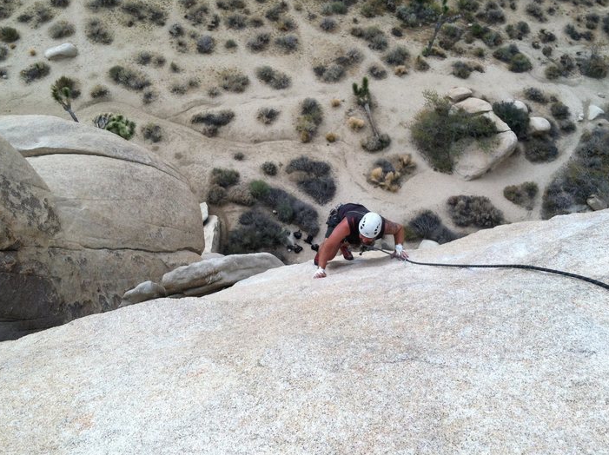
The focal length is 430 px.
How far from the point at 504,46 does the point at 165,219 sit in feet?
92.6

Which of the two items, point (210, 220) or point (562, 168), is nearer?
point (210, 220)

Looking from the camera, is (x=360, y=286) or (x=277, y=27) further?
(x=277, y=27)

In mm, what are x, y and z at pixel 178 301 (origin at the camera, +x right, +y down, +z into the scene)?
(-2197, 1291, 7410)

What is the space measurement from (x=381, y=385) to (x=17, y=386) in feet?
13.9

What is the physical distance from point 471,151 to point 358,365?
2238cm

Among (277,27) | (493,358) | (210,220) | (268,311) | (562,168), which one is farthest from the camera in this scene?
(277,27)

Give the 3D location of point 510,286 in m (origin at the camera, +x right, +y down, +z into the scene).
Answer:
(2.76, 0.78, 5.77)

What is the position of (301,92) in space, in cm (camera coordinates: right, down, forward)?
(-17, -860, 2691)

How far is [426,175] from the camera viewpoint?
79.9 feet

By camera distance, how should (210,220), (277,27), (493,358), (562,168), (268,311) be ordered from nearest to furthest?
(493,358) → (268,311) → (210,220) → (562,168) → (277,27)

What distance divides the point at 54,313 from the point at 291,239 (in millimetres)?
13367

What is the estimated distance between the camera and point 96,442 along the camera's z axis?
4.03m

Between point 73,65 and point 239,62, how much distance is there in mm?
10815

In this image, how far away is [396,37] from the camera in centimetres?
3012

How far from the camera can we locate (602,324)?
4641 mm

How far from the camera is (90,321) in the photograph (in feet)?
22.4

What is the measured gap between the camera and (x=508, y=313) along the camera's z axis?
5074 mm

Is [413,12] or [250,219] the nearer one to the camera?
[250,219]

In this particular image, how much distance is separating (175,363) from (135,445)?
49.6 inches

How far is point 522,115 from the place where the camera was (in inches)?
994

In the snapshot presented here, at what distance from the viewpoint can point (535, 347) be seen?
4.46 metres

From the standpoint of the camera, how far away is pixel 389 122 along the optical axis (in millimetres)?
26187
